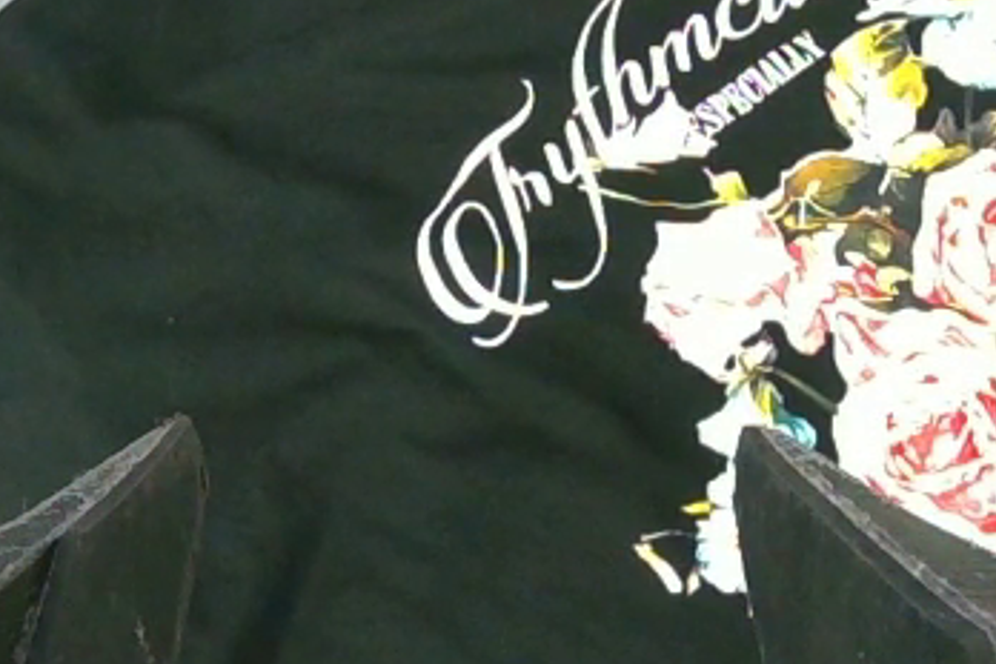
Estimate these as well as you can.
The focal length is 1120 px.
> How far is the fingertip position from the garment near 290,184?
The garment near 290,184 is 25.0 cm away.
